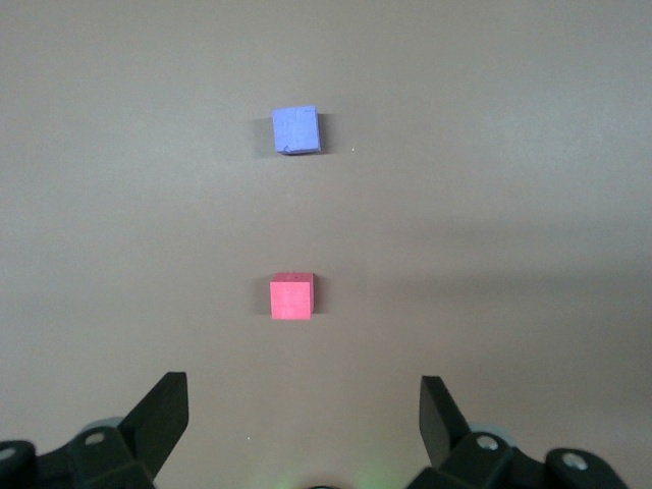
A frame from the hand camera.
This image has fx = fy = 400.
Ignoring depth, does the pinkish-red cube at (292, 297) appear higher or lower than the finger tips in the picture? higher
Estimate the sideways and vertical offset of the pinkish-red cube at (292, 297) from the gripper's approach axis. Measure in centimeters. left: 4.5 centimeters; down: 4.9 centimeters
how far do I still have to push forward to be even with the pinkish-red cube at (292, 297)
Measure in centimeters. about 42.8 centimeters
